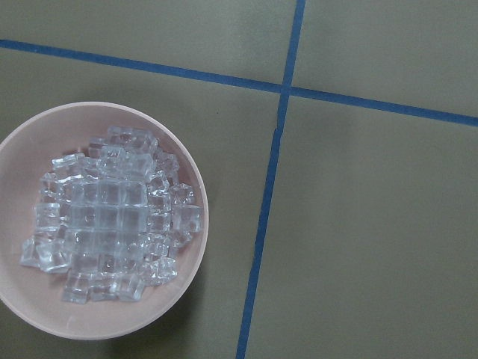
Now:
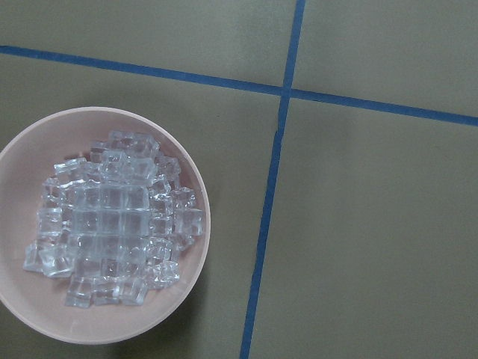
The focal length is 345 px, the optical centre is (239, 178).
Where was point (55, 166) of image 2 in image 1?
[53, 161]
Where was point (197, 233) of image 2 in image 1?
[195, 230]
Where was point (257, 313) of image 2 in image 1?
[254, 310]
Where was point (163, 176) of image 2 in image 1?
[162, 172]
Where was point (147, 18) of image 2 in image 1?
[147, 13]
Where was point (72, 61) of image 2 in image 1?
[71, 56]
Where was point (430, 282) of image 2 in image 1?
[427, 281]
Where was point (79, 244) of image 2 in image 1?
[76, 239]
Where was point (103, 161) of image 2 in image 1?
[101, 156]
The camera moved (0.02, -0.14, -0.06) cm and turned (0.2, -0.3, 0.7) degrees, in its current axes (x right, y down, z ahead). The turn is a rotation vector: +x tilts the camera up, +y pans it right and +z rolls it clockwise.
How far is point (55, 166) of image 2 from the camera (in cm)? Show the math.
Same point in image 1: (53, 161)
Lens distortion: small
With the camera's turn undone = (53, 161) rotated by (-0.2, 0.3, -0.7) degrees = (55, 165)
Shift in y = 165 - 166 = -1 px, too small to triangulate
Depth by eye: about 33.4 cm
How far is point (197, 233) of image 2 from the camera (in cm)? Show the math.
Same point in image 1: (195, 230)
Lens distortion: small
With the camera's turn undone = (195, 230) rotated by (-0.2, 0.3, -0.7) degrees = (197, 232)
Shift in y = 232 - 233 = -1 px, too small to triangulate
Depth by eye: about 33.5 cm
